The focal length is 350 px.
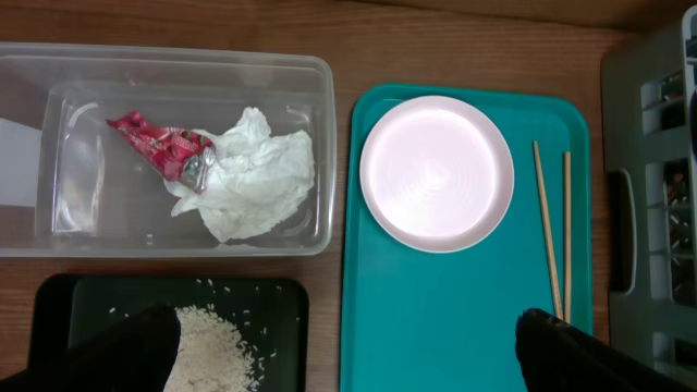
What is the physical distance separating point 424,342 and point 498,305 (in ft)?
0.334

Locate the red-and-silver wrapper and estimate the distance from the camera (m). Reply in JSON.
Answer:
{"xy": [157, 141], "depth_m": 0.368}

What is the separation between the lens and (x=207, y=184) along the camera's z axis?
373mm

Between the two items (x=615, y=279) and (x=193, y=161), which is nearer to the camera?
(x=193, y=161)

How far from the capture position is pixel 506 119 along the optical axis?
0.452 meters

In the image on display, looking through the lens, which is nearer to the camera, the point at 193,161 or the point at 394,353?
the point at 193,161

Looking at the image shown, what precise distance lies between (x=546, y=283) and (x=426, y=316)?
0.519 feet

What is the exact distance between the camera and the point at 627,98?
434 millimetres

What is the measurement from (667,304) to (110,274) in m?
0.610

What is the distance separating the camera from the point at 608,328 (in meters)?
0.443

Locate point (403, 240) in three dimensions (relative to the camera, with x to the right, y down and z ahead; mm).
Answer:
(62, 49, 409)

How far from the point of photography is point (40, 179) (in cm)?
37.0

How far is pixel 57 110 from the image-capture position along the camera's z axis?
1.273ft

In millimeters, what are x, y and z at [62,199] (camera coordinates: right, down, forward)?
(-319, 3, 388)

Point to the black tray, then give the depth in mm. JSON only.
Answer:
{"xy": [289, 327], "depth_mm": 402}

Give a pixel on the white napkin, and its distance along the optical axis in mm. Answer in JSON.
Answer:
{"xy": [255, 180], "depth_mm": 383}

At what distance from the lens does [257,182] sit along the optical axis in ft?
1.256

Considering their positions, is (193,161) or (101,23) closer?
(193,161)

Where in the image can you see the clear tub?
(316, 141)

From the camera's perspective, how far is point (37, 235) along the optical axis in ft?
1.216

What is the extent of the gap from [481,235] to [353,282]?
16.2 centimetres
